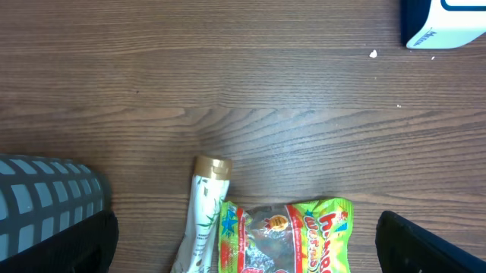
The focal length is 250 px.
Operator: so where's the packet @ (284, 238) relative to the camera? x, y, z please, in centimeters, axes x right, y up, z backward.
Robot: [4.9, -12.6, -30.5]
